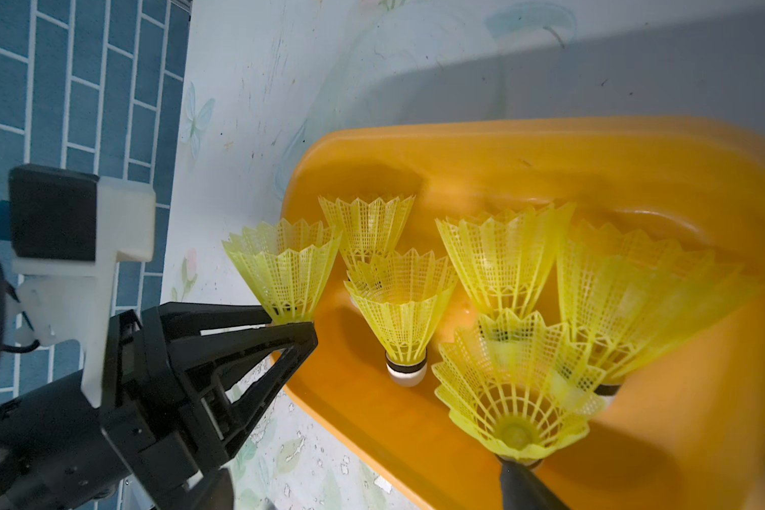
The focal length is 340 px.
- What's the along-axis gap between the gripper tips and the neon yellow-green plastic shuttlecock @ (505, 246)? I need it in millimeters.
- Approximately 88 mm.
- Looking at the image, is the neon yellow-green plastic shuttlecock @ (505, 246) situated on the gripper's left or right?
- Right.
